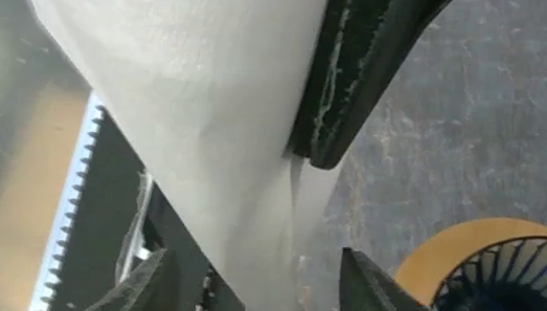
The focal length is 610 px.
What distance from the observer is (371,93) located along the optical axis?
0.089 m

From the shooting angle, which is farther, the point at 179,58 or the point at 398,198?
the point at 398,198

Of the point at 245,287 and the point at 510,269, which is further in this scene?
the point at 510,269

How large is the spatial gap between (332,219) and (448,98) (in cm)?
12.7

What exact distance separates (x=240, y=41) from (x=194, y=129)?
0.016 metres

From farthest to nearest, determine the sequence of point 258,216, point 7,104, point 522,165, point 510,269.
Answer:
point 7,104
point 522,165
point 510,269
point 258,216

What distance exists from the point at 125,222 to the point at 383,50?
1.337 feet

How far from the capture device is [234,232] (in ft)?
0.339

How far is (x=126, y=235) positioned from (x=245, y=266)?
366mm

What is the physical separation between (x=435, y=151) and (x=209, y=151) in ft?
1.290

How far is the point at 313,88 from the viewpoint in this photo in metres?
0.086

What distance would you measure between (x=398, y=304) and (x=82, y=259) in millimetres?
394

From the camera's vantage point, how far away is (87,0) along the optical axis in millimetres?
81

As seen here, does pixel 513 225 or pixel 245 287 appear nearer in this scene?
pixel 245 287

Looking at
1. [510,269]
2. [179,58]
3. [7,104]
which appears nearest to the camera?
[179,58]

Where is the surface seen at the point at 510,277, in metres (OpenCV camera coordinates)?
(0.117, 0.060, 0.297)

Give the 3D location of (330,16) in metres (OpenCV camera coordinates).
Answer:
(0.007, -0.017, 0.077)

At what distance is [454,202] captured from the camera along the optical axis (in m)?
0.452

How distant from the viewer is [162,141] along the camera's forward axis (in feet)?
0.301

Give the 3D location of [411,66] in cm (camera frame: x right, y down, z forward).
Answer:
(10.6, -6.8, 47.4)

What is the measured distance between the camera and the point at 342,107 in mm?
85

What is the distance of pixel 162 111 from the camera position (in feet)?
0.286

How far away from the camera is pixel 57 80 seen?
1.599 feet
